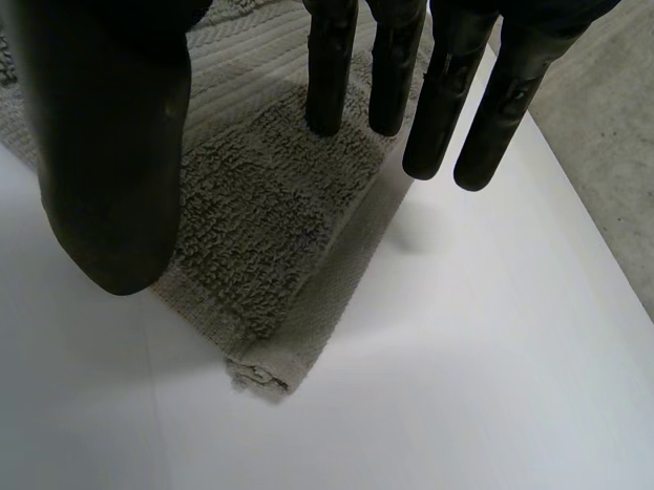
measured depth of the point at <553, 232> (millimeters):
346
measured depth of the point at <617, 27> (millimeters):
486
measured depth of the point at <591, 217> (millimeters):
504
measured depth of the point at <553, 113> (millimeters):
536
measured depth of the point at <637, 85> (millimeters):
472
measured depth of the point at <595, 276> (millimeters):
379
